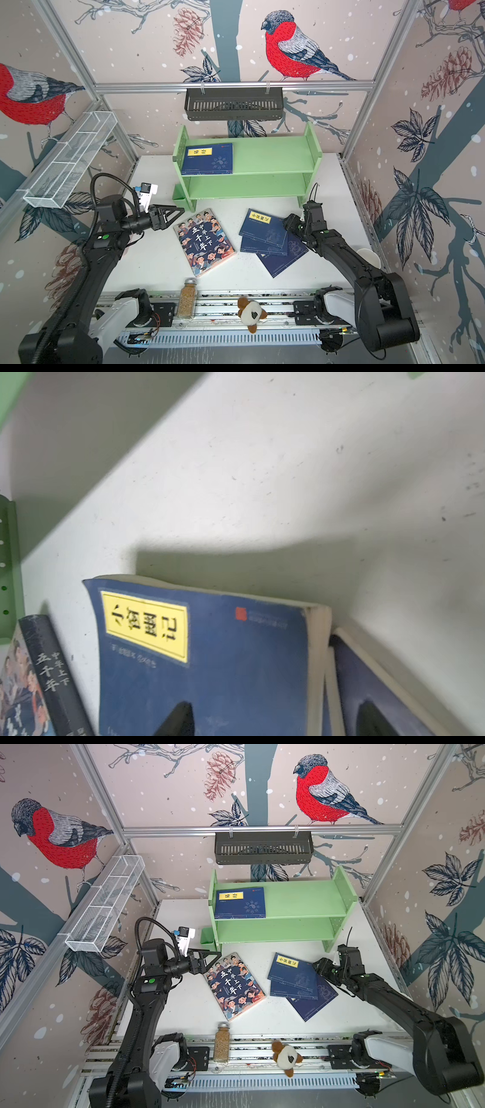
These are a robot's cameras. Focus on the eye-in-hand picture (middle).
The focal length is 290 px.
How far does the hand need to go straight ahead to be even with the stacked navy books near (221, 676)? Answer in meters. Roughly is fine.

Roughly 0.04 m

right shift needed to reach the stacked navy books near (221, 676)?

No

